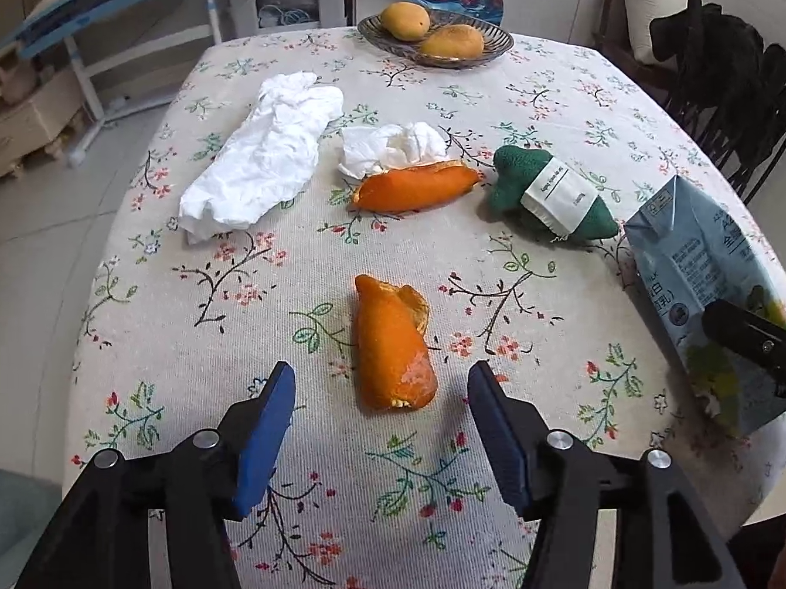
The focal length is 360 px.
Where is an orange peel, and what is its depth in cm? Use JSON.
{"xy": [393, 345], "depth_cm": 11.3}
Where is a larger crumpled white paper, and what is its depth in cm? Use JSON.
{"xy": [267, 160], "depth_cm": 15.9}
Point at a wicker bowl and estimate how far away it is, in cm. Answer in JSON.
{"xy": [490, 52], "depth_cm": 26.6}
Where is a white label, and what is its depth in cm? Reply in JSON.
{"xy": [551, 196], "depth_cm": 15.1}
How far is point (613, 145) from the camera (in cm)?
22.1
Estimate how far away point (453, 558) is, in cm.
8.8
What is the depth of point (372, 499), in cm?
10.0
